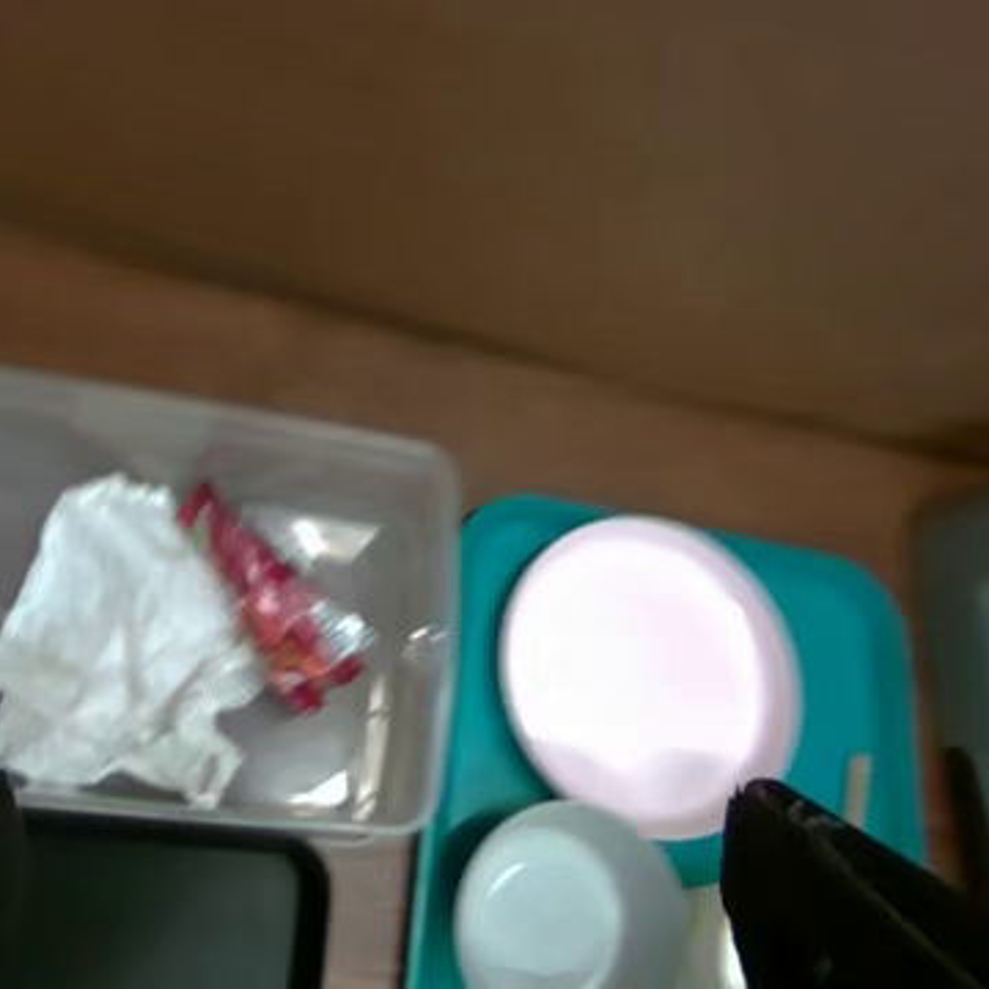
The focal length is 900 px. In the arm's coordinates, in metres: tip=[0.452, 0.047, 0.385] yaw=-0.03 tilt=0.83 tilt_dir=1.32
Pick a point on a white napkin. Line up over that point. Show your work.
White napkin: pixel (119, 660)
Going straight down, the gripper lands at: (195, 819)
Offset right in the picture ≈ -0.042 m
Offset up in the picture ≈ 0.076 m
Picture right, in the arm's axes = (cos(yaw), sin(yaw)) = (cos(-0.03), sin(-0.03)) = (1.000, -0.030)
Picture up, in the arm's axes = (-sin(yaw), cos(yaw)) = (0.030, 1.000)
Move = offset right × picture right + offset up × picture up = -0.042 × (1.000, -0.030) + 0.076 × (0.030, 1.000) = (-0.040, 0.077) m
Target = tip + move = (0.452, 0.047) + (-0.040, 0.077) = (0.412, 0.124) m
Distance to move = √((-0.040)² + 0.077²) = 0.087 m
Lined up before the move (within 0.02 m)? 0.087 ≥ 0.02, so no
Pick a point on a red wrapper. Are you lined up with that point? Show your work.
Red wrapper: pixel (309, 633)
Going straight down, the gripper lands at: (195, 819)
Offset right in the picture ≈ 0.054 m
Offset up in the picture ≈ 0.096 m
Picture right, in the arm's axes = (cos(yaw), sin(yaw)) = (cos(-0.03), sin(-0.03)) = (1.000, -0.030)
Picture up, in the arm's axes = (-sin(yaw), cos(yaw)) = (0.030, 1.000)
Move = offset right × picture right + offset up × picture up = 0.054 × (1.000, -0.030) + 0.096 × (0.030, 1.000) = (0.057, 0.094) m
Target = tip + move = (0.452, 0.047) + (0.057, 0.094) = (0.509, 0.141) m
Distance to move = √(0.057² + 0.094²) = 0.110 m
Lined up (within 0.02 m)? 0.110 ≥ 0.02, so no
